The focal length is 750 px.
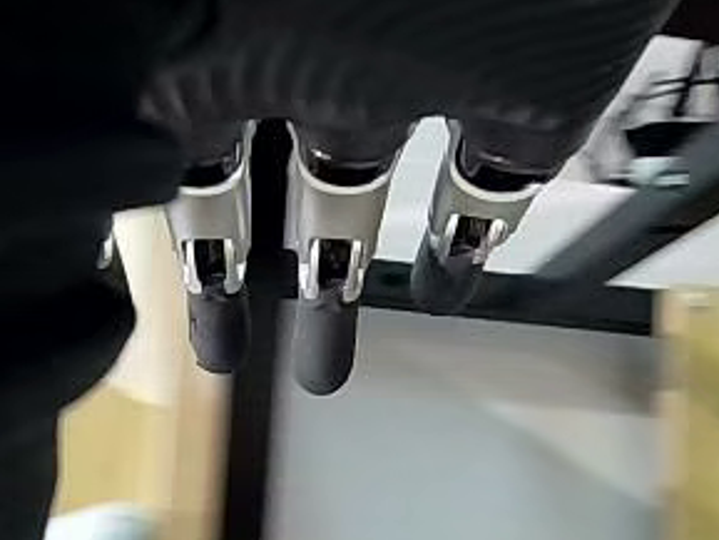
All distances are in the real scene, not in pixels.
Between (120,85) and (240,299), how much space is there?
103 mm

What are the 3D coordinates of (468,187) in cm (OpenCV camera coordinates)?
(1.7, -1.3, 12.8)

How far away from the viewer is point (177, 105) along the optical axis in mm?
68

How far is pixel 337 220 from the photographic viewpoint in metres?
0.135

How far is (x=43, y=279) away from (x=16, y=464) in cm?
1.4

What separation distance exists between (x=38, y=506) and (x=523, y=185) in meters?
0.092

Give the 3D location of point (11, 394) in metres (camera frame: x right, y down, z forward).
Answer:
(-0.025, 0.009, 0.051)

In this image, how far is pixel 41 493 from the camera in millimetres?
58

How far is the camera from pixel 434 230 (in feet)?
0.486

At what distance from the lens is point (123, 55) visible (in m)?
0.051

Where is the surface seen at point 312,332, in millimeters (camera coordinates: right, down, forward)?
(-10, 13, 157)

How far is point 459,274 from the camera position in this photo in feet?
0.509

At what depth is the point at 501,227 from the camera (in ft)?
0.467

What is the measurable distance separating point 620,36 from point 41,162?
0.167ft

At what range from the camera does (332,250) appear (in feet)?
0.462

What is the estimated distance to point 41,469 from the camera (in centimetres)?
5.7
